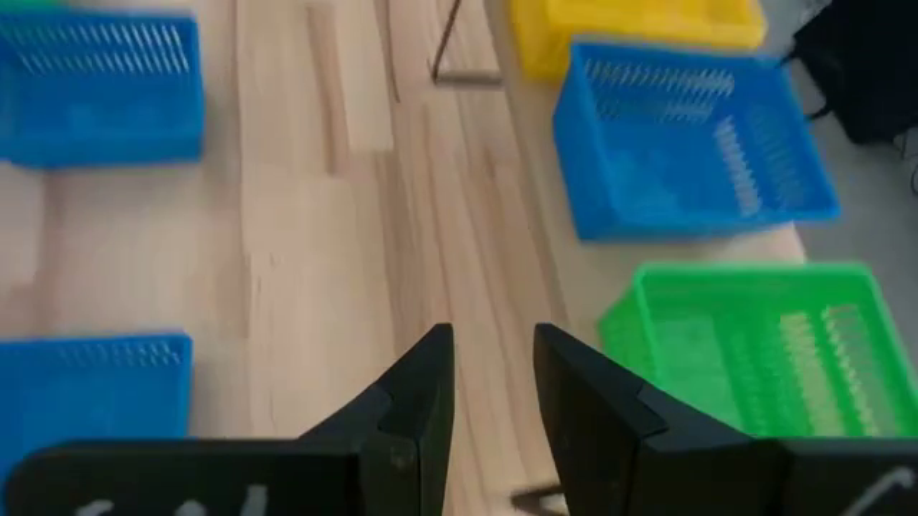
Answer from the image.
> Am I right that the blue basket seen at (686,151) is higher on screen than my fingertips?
Yes.
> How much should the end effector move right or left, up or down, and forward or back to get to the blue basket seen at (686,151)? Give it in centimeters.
That's 14.9cm to the right, 1.4cm up and 23.7cm forward.
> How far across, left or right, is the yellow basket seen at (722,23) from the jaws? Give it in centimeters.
Close to 16.5cm to the right.
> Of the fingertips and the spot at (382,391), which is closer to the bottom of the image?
The spot at (382,391) is closer to the bottom edge than the fingertips.
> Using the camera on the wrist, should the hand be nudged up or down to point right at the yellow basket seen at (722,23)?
That's a move up.
